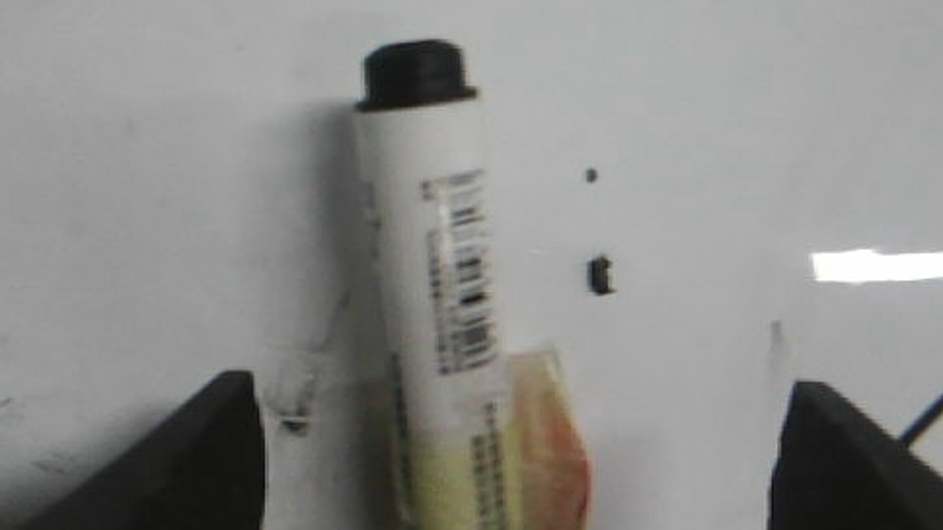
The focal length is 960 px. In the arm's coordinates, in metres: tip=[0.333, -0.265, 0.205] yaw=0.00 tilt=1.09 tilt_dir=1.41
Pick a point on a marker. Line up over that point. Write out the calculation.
Marker: pixel (417, 117)
Going straight down, the gripper lands at: (481, 496)
Error right in the image ~ -0.021 m
Error up in the image ~ 0.032 m
Image right, in the arm's axes = (cos(yaw), sin(yaw)) = (cos(0.00), sin(0.00)) = (1.000, 0.000)
Image up, in the arm's axes = (-sin(yaw), cos(yaw)) = (0.000, 1.000)
Move = error right * image right + error up * image up = -0.021 * (1.000, 0.000) + 0.032 * (0.000, 1.000) = (-0.021, 0.032) m
New position = tip + move = (0.333, -0.265) + (-0.021, 0.032) = (0.312, -0.233) m
Distance to move = sqrt((-0.021)**2 + 0.032**2) = 0.038 m
Lined up before moving (within 0.02 m)? 0.038 >= 0.02, so no
